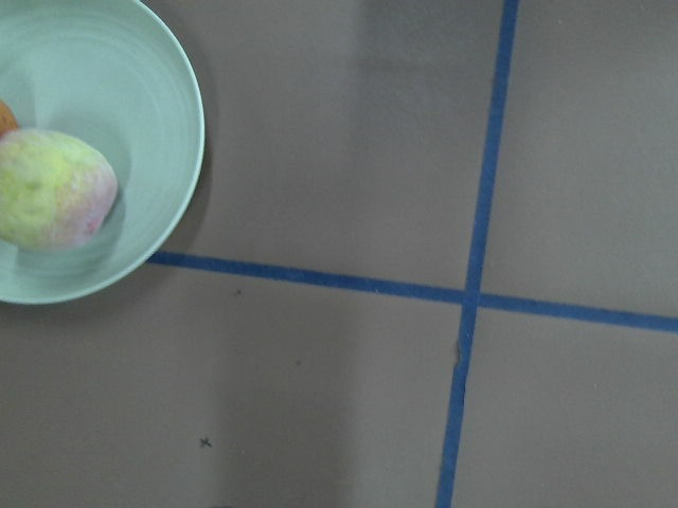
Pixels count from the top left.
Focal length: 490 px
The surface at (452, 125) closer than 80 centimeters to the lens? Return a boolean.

true

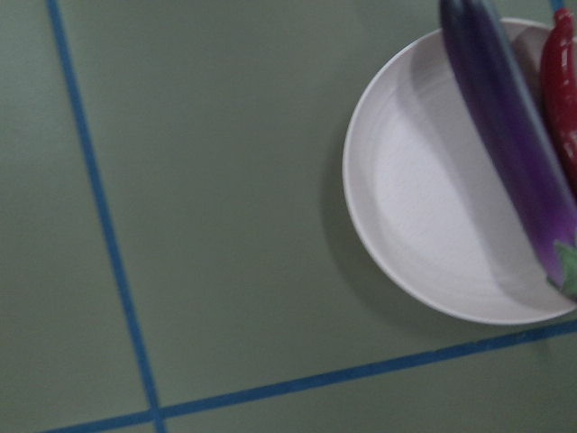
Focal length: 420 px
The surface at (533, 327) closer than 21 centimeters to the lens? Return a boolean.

false

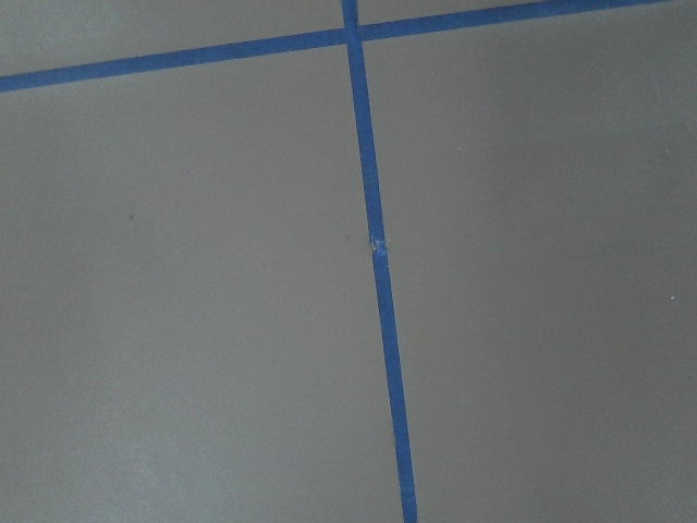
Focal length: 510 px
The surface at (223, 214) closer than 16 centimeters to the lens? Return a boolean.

false

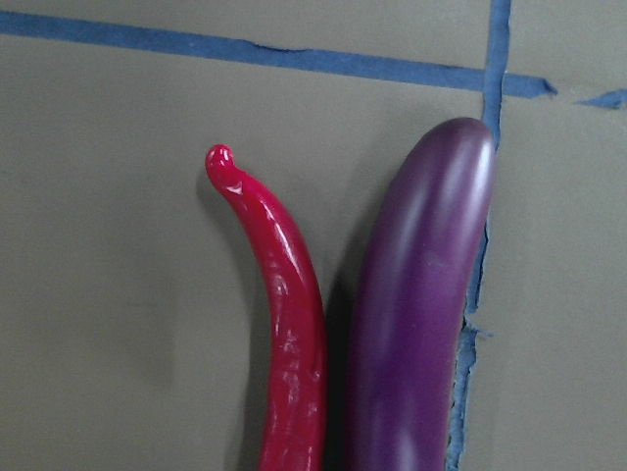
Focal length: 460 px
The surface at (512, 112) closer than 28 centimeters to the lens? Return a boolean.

true

